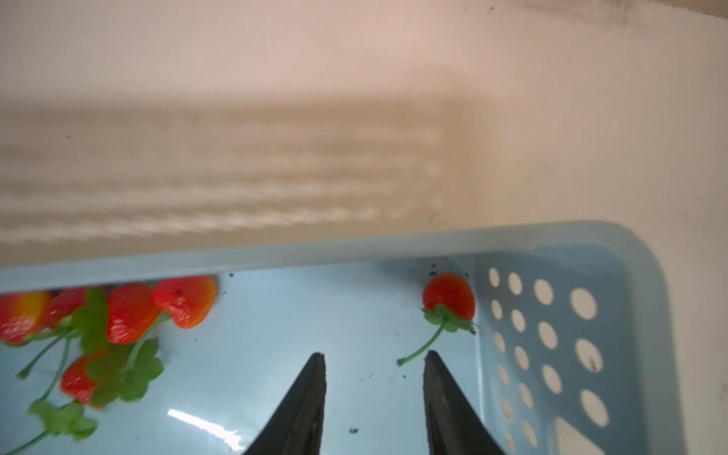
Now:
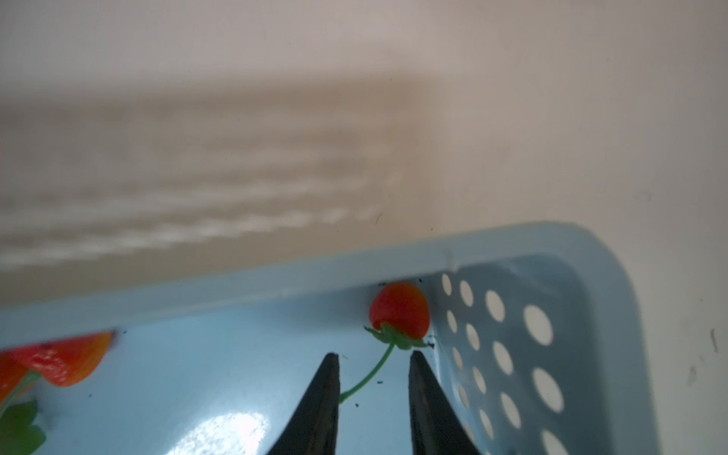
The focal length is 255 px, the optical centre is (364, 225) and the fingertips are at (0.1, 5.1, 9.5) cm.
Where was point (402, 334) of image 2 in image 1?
[454, 315]
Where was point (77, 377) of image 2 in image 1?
[194, 322]
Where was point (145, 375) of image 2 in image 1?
[240, 330]
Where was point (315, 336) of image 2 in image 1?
[375, 310]
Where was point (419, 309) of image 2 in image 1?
[466, 297]
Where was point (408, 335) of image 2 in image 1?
[460, 315]
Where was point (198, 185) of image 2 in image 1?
[270, 179]
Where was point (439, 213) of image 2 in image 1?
[490, 215]
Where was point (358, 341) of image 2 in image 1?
[412, 319]
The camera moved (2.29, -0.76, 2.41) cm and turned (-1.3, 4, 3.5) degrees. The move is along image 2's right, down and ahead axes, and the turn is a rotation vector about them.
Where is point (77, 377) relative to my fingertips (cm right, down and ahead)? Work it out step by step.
Same point in image 1: (194, 322)
Lens distortion: small
Corrected for the turn = (194, 322) rotated by (1.3, -4, -3.5) degrees = (175, 331)
Shift in x = 175 - 77 = 98 px
Pixels from centre = 175 - 364 = -189 px
Depth = (focal length × move right - pixels from centre × move ahead) / shift = (255 × 2.29 - (-189) × 2.41) / 98 = (583.95 - (-455.49)) / 98 = 1039.44 / 98 = 10.6 cm
Right of the camera ≈ -12.0 cm
Down from the camera ≈ 5.9 cm
From the fingertips = (right, down, depth) - fingertips = (-12.0, 5.9, 10.6) - (0.1, 5.1, 9.5) = (-12.1, 0.8, 1.1) cm
Would the fingertips close on that exact spot? no
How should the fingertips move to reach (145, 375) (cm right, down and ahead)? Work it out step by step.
Same point in image 1: (240, 330)
Lens distortion: small
Corrected for the turn = (240, 330) rotated by (1.3, -4, -3.5) degrees = (225, 335)
Shift in x = 225 - 145 = 80 px
Pixels from centre = 225 - 364 = -139 px
Depth = (focal length × move right - pixels from centre × move ahead) / shift = (255 × 2.29 - (-139) × 2.41) / 80 = (583.95 - (-334.99)) / 80 = 918.94 / 80 = 11.5 cm
Right of the camera ≈ -9.9 cm
Down from the camera ≈ 6.3 cm
From the fingertips = (right, down, depth) - fingertips = (-9.9, 6.3, 11.5) - (0.1, 5.1, 9.5) = (-10.0, 1.2, 2.0) cm
Would the fingertips close on that exact spot? no
